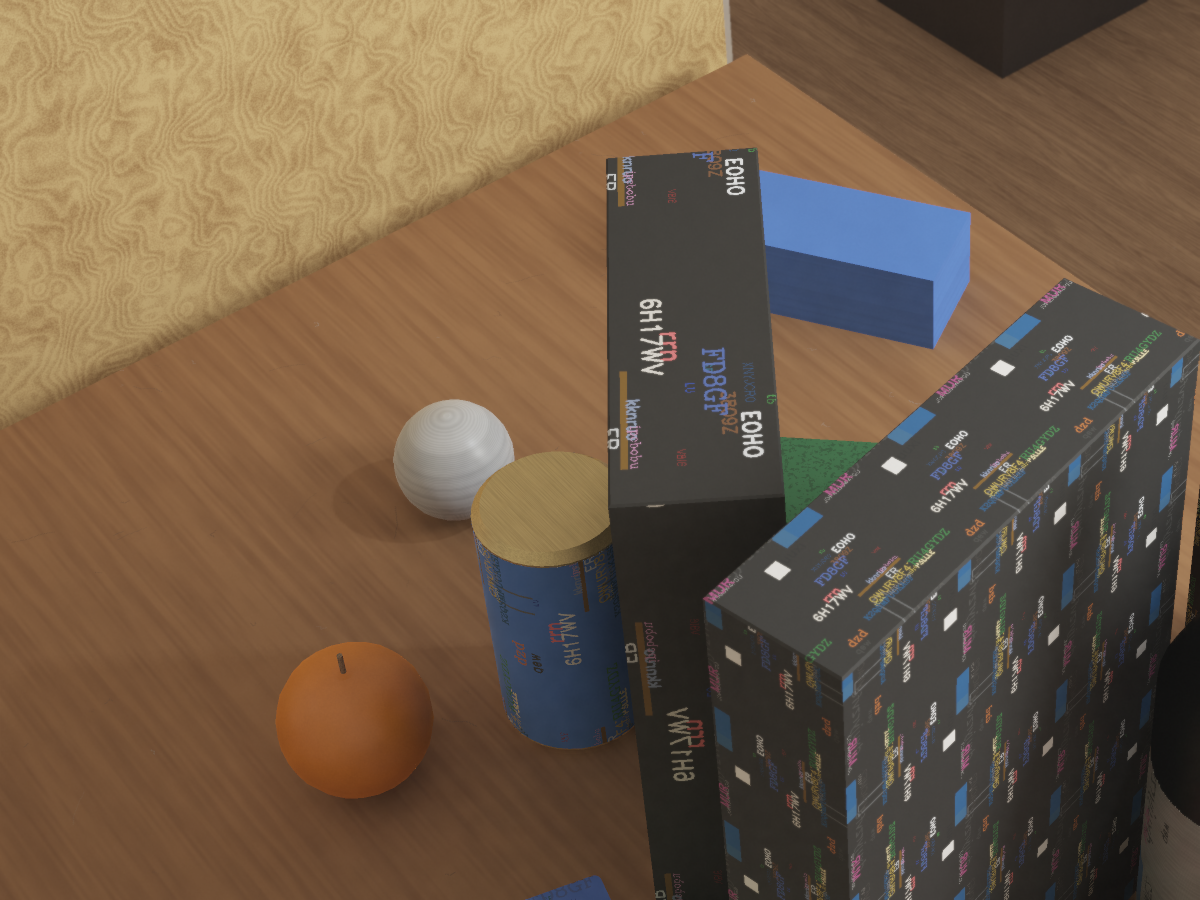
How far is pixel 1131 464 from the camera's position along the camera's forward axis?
0.807 metres

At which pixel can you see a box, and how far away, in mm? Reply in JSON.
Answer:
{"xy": [686, 465], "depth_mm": 811}

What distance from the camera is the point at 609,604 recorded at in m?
1.021

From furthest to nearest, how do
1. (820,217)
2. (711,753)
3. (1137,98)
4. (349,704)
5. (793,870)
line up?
1. (1137,98)
2. (820,217)
3. (349,704)
4. (711,753)
5. (793,870)

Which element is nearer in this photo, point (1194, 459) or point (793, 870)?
point (793, 870)

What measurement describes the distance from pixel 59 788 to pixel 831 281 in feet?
1.466

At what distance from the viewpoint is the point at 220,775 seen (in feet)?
3.562

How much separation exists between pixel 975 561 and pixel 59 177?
2.134 feet

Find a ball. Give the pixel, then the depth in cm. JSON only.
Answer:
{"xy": [449, 456], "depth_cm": 114.7}

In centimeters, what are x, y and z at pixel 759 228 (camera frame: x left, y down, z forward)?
(-5.7, -7.9, 89.6)

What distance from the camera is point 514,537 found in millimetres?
1003

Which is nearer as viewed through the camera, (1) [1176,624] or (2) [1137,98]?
(1) [1176,624]

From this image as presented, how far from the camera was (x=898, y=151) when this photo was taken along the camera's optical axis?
289.2 cm

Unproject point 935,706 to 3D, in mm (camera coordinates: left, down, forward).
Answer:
(-103, 79, 772)

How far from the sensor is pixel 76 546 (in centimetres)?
119.7

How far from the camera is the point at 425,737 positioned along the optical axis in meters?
1.051

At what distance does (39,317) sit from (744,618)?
0.653m

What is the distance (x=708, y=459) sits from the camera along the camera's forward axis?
81.2 centimetres

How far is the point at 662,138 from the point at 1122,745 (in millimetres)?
576
